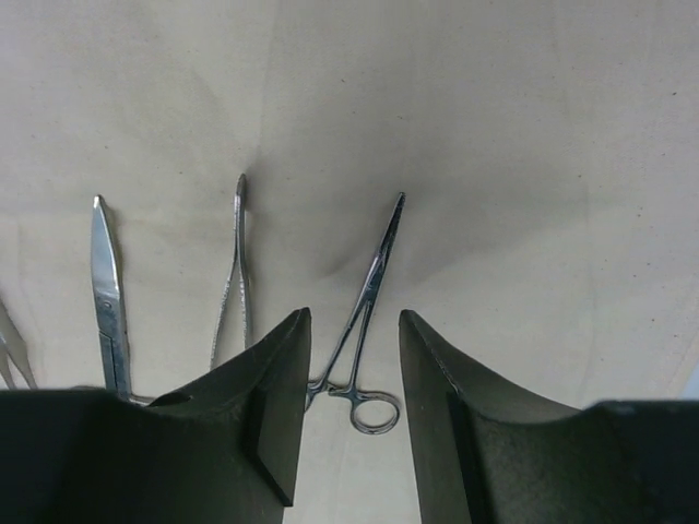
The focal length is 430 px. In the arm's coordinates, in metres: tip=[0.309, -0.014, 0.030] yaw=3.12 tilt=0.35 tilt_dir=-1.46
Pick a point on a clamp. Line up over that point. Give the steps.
Clamp: at (371, 268)
Spot straight below the gripper: (357, 292)
Gap right in the image ≈ 0.006 m
Gap up in the image ≈ 0.011 m
Image right, in the arm's axes = (cos(yaw), sin(yaw)) = (cos(3.12), sin(3.12)) = (-1.000, 0.022)
Image up, in the arm's axes = (-sin(yaw), cos(yaw)) = (-0.022, -1.000)
Move = gap right · image right + gap up · image up = 0.006 · (-1.000, 0.022) + 0.011 · (-0.022, -1.000) = (-0.006, -0.011) m
New position = tip + move = (0.309, -0.014) + (-0.006, -0.011) = (0.303, -0.025) m
Length of the move = √((-0.006)² + (-0.011)²) = 0.013 m
Lined up before moving (within 0.02 m)? 0.013 < 0.02, so yes
